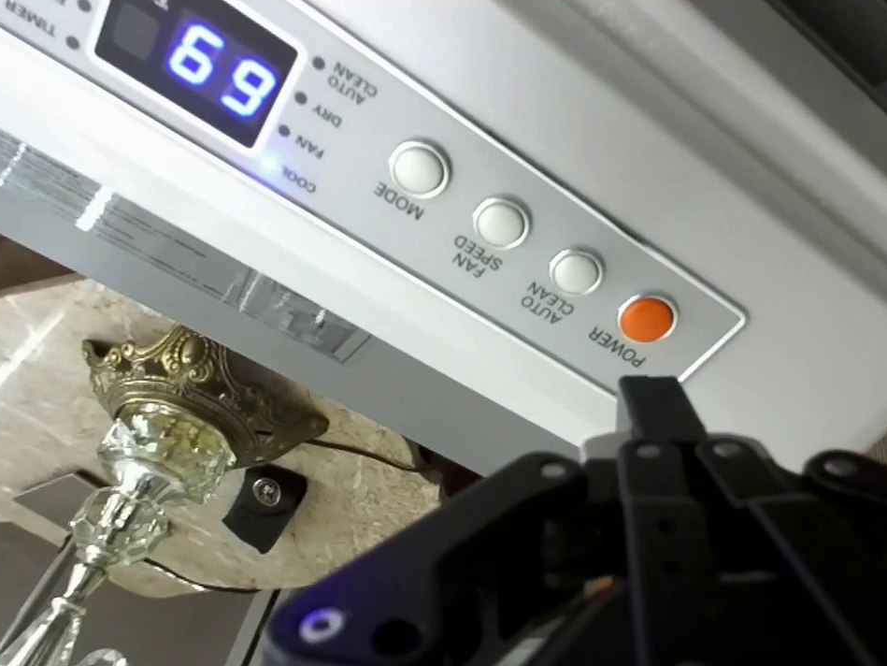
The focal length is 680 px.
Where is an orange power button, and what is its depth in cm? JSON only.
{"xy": [647, 319], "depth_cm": 20.7}
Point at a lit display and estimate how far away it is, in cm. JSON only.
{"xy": [219, 67], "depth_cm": 17.1}
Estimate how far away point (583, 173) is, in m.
0.186
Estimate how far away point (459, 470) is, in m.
0.847
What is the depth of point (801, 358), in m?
0.215
